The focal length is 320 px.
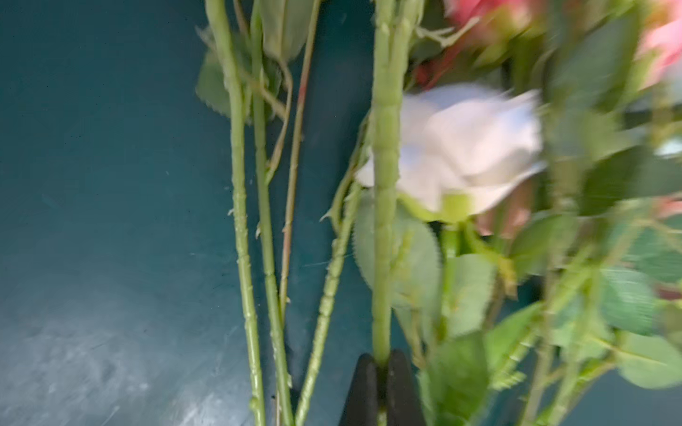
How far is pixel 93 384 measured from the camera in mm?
146

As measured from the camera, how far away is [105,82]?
14.0 centimetres

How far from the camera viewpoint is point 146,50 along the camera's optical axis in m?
0.142

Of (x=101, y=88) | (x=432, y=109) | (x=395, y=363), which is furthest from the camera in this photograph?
(x=101, y=88)

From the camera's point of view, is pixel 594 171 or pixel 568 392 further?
pixel 568 392

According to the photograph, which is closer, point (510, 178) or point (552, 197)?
point (510, 178)

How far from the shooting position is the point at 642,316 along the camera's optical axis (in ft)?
0.537

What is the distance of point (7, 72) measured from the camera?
0.434 feet

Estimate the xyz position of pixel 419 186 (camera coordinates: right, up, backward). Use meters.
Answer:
(0.033, 0.011, -0.128)

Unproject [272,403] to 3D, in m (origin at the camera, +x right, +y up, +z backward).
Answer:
(-0.032, -0.086, -0.164)

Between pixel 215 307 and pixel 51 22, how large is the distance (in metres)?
0.126

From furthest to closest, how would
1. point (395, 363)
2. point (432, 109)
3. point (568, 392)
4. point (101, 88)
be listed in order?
point (568, 392) > point (101, 88) > point (432, 109) > point (395, 363)

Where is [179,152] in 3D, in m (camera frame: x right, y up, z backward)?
(-0.070, 0.025, -0.148)

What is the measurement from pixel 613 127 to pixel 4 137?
0.263 metres

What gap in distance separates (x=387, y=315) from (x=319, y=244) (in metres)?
0.075

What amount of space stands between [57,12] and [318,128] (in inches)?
4.29

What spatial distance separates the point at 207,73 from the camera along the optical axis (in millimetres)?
147

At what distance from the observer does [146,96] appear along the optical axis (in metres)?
0.143

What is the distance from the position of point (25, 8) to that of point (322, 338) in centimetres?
17.7

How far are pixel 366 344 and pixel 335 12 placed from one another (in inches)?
6.47

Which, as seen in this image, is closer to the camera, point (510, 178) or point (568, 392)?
point (510, 178)

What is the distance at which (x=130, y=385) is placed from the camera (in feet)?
0.491

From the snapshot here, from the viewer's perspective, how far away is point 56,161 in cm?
13.8
